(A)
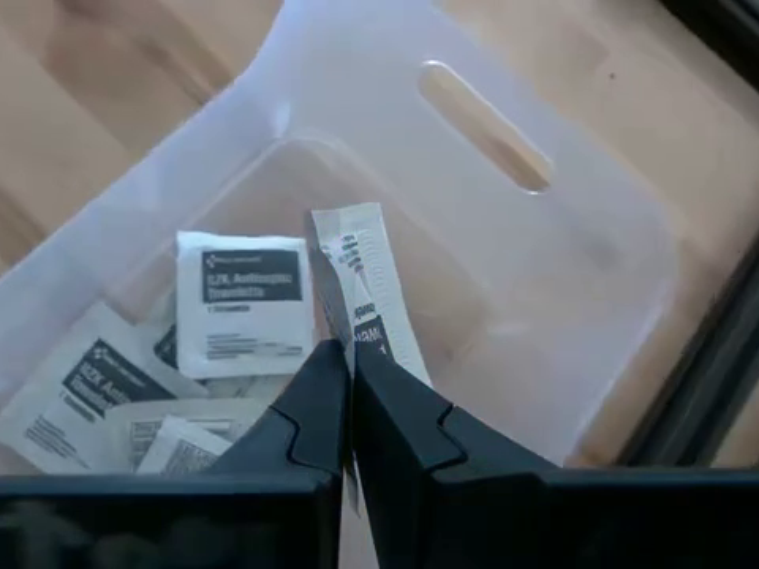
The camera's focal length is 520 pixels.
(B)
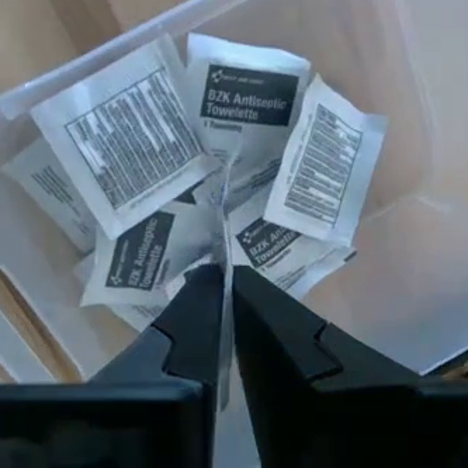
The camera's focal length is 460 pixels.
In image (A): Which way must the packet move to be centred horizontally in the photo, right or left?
right
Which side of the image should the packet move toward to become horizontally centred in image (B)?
left
